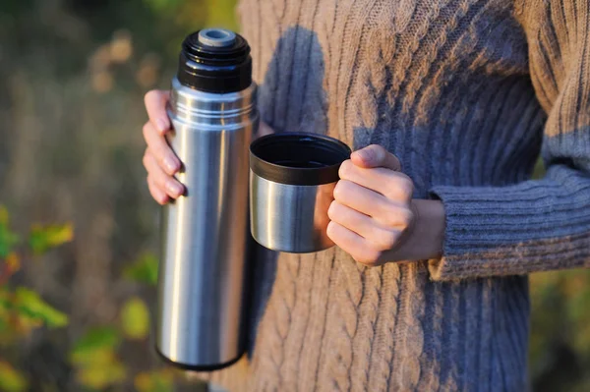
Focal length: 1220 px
From the viewpoint of this photo, the metal cup is 81.8 centimeters away.
The distance separating the thermos flask at (x=208, y=205) and the spot at pixel (x=439, y=78) is roughly 19.4 centimeters.
The picture puts the thermos flask at a depth of 90.0 centimeters.
